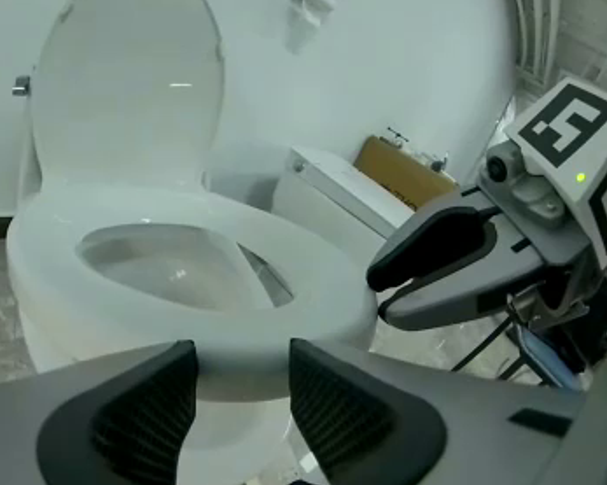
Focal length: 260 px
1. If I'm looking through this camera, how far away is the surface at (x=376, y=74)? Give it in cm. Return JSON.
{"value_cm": 119.8}
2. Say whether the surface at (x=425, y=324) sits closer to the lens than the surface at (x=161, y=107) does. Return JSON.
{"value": true}
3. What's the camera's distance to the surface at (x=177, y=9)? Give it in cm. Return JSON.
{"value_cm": 32.0}
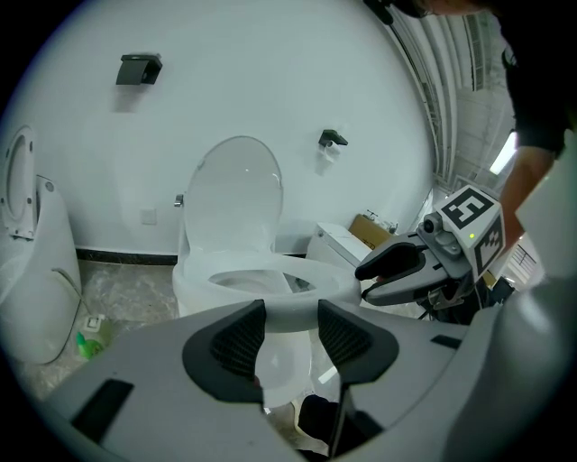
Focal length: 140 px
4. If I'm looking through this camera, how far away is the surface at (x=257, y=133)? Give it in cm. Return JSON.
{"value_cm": 60.7}
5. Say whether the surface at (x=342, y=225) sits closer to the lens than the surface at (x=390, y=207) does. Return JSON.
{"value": true}
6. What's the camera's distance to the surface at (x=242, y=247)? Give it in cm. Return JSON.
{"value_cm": 51.1}
